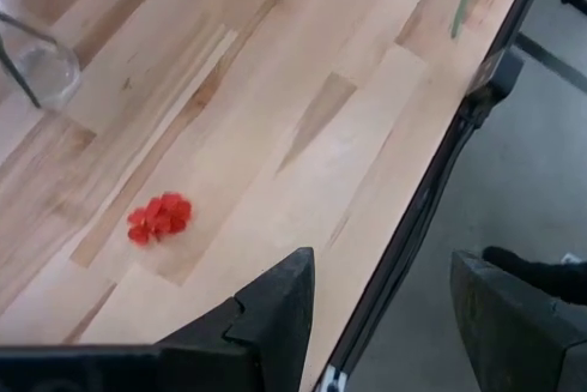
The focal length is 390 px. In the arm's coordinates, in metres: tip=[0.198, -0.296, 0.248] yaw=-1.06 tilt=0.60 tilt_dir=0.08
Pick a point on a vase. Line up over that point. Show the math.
Vase: at (44, 61)
Spot straight below the gripper: (287, 276)
Gap right in the image ≈ -0.214 m
Gap up in the image ≈ 0.183 m
Image right, in the arm's axes = (cos(yaw), sin(yaw)) = (cos(-1.06), sin(-1.06)) = (0.489, -0.872)
Image up, in the arm's axes = (-sin(yaw), cos(yaw)) = (0.872, 0.489)
Move = gap right × image right + gap up × image up = -0.214 × (0.489, -0.872) + 0.183 × (0.872, 0.489) = (0.055, 0.276) m
Goal = tip + move = (0.198, -0.296) + (0.055, 0.276) = (0.253, -0.020) m
Distance to move = √(0.055² + 0.276²) = 0.281 m
Lined up before moving (within 0.02 m)? 0.281 ≥ 0.02, so no
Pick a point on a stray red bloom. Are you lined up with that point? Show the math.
Stray red bloom: at (156, 221)
Spot straight below the gripper: (287, 276)
Gap right in the image ≈ -0.110 m
Gap up in the image ≈ 0.045 m
Image right, in the arm's axes = (cos(yaw), sin(yaw)) = (cos(-1.06), sin(-1.06)) = (0.489, -0.872)
Image up, in the arm's axes = (-sin(yaw), cos(yaw)) = (0.872, 0.489)
Move = gap right × image right + gap up × image up = -0.110 × (0.489, -0.872) + 0.045 × (0.872, 0.489) = (-0.015, 0.118) m
Goal = tip + move = (0.198, -0.296) + (-0.015, 0.118) = (0.183, -0.178) m
Distance to move = √((-0.015)² + 0.118²) = 0.119 m
Lined up (within 0.02 m)? 0.119 ≥ 0.02, so no
